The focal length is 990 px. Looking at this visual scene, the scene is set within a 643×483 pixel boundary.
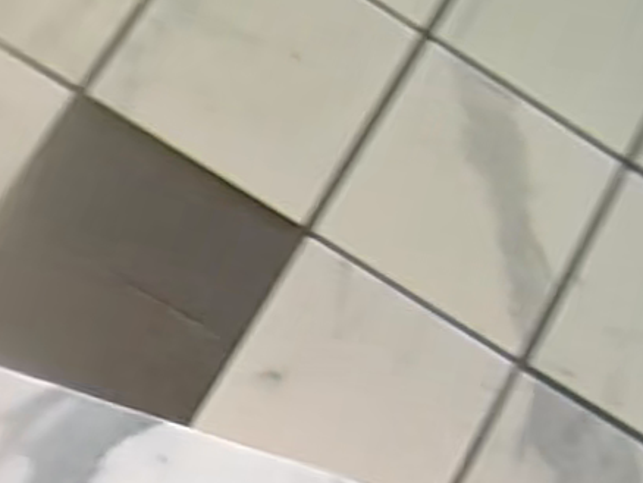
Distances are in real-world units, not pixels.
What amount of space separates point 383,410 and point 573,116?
49.1 cm

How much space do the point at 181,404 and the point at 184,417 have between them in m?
0.02

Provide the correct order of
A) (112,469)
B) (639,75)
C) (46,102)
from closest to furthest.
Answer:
(112,469) < (46,102) < (639,75)

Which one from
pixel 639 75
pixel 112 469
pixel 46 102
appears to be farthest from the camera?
pixel 639 75

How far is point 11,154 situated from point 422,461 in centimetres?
64.1

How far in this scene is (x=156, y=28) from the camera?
4.182 ft

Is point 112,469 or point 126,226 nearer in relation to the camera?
point 112,469

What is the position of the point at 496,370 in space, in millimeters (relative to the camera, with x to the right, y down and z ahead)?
(227, 168, 1272)

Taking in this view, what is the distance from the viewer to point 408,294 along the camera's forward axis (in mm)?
1285

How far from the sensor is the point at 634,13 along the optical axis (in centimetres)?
138.2

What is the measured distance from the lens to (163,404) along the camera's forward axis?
4.159ft

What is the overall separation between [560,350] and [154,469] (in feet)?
2.69

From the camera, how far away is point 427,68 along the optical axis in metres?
1.29

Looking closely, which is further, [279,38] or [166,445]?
[279,38]

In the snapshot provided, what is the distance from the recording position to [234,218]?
1.29 m

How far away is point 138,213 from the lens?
4.186 feet

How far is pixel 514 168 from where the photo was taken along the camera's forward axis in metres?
1.31

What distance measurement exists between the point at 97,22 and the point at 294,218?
0.34 meters

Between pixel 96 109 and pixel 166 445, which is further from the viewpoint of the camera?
pixel 96 109

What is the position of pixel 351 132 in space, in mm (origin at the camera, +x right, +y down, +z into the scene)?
(39, -141, 1290)

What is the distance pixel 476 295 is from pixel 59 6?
0.64 m

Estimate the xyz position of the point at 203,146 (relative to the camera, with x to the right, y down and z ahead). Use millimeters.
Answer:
(-151, -122, 1280)

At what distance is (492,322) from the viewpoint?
130.6cm
